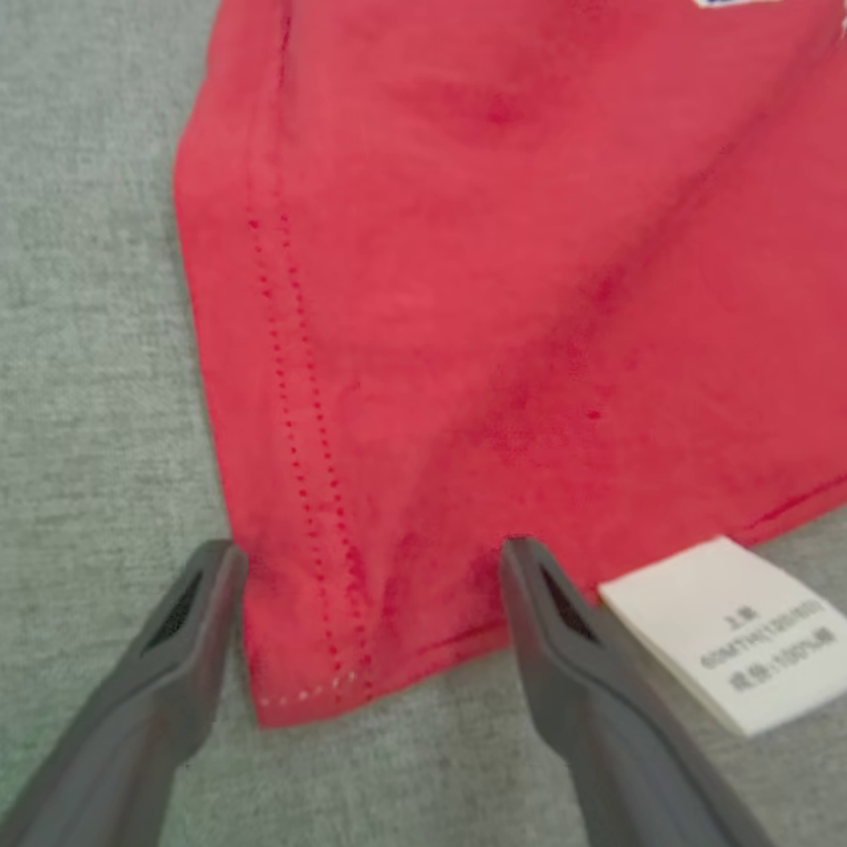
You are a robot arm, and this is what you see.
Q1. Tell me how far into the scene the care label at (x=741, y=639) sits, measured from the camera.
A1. It's roughly 0.092 m from the lens.

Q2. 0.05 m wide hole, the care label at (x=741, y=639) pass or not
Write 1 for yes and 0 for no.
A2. 1

